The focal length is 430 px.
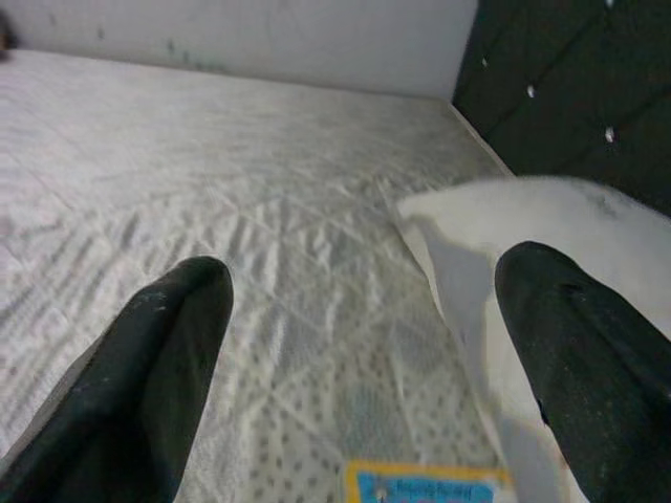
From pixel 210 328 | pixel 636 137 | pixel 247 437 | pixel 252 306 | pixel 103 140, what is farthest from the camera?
pixel 103 140

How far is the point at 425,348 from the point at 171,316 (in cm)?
46.3

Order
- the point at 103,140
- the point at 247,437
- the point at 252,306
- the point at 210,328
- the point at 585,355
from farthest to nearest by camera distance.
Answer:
1. the point at 103,140
2. the point at 252,306
3. the point at 247,437
4. the point at 210,328
5. the point at 585,355

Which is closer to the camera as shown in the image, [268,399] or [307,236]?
[268,399]

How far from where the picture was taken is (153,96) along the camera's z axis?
1004 millimetres

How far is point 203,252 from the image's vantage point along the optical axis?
0.58 m

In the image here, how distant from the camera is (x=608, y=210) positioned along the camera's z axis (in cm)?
47.4

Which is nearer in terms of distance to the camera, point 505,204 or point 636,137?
point 505,204

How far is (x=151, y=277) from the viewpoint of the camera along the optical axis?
526 millimetres

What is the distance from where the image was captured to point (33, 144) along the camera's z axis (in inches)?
29.66

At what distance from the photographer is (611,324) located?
0.219 ft

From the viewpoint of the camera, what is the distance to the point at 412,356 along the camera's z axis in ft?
1.61

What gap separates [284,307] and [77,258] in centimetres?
27.2

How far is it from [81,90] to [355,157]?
66.1 centimetres

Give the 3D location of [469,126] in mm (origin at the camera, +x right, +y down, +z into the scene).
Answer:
(348, -334, 1135)

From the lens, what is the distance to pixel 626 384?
0.06 metres

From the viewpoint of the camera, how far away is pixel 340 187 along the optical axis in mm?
778

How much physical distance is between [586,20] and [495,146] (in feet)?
1.05

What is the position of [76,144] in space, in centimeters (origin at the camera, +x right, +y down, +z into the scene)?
(-47.8, -19.6, 77.3)

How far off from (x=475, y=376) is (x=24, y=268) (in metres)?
0.53

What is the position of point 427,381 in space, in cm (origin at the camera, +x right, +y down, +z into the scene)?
(9.7, 14.3, 46.5)

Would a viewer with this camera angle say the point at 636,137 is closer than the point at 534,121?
Yes

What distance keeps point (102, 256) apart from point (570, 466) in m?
0.58
